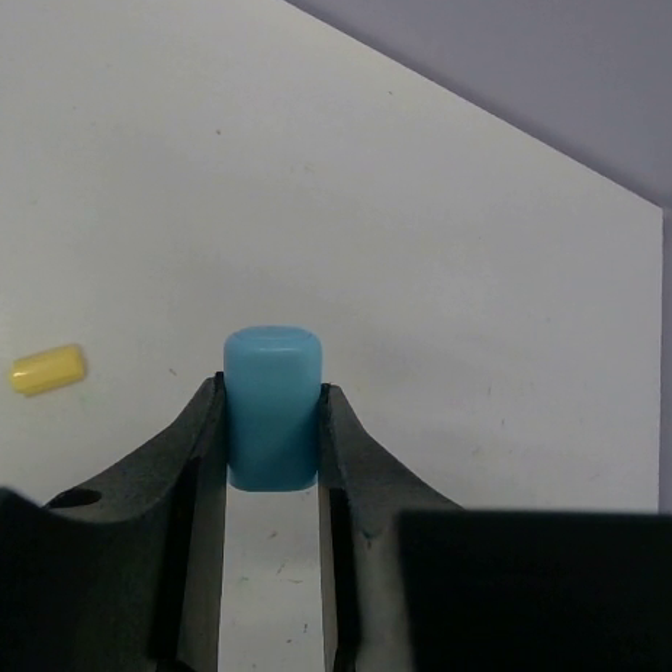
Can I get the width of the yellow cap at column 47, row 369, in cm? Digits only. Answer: 2.5
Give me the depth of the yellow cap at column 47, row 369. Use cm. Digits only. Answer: 36.0
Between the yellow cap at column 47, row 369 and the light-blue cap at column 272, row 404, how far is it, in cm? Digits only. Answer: 27.5
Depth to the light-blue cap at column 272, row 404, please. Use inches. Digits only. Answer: 5.2
